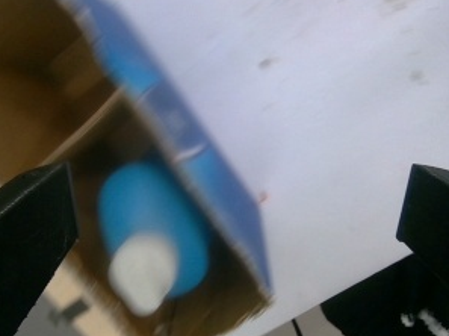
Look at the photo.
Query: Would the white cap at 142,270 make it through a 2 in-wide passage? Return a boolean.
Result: true
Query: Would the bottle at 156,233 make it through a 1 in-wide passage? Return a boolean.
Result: false
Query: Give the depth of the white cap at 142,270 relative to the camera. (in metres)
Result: ~0.156 m
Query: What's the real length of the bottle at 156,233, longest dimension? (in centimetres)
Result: ~8.2 cm
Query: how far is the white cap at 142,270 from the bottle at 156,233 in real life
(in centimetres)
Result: ~2.2 cm
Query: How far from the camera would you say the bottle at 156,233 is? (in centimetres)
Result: ~17.4 cm
